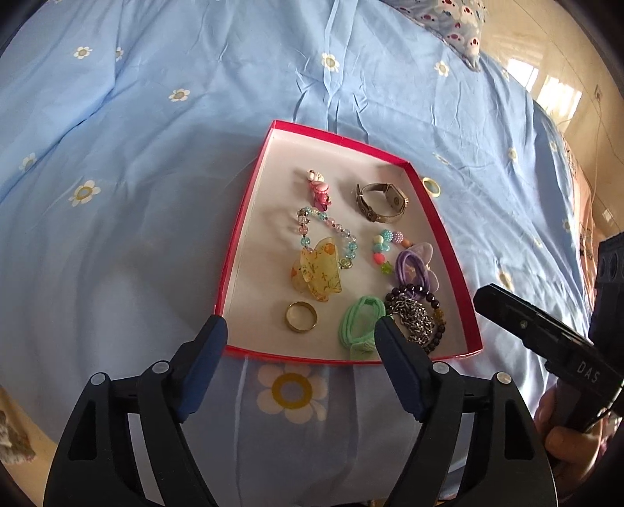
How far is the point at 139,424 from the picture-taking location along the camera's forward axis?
0.102 m

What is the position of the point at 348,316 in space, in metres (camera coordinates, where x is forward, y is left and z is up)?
(0.170, -0.034, -0.043)

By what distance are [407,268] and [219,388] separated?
0.176m

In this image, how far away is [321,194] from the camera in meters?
0.234

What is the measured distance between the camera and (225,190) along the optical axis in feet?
0.739

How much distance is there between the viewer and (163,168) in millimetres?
249

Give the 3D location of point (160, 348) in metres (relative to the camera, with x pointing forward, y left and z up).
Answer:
(0.134, 0.094, -0.062)

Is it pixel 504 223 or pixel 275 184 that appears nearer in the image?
pixel 275 184

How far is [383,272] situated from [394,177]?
183 millimetres

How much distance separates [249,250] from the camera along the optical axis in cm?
18.6

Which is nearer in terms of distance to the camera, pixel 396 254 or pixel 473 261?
pixel 396 254

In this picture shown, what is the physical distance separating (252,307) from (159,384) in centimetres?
10.0

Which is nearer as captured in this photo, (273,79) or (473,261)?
(473,261)

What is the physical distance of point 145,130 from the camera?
0.295 meters

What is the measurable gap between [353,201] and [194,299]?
7.65 inches

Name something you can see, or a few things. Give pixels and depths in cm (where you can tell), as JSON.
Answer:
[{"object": "red-rimmed tray", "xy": [239, 230]}, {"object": "pale yellow ring", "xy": [431, 185]}, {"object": "gold ring", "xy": [301, 316]}, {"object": "pink clip", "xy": [320, 191], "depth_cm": 23.7}, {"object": "silver chain", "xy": [418, 319]}, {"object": "green hair tie", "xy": [360, 323]}]

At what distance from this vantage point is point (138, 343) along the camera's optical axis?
0.433 feet

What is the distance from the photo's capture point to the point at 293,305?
0.546 ft
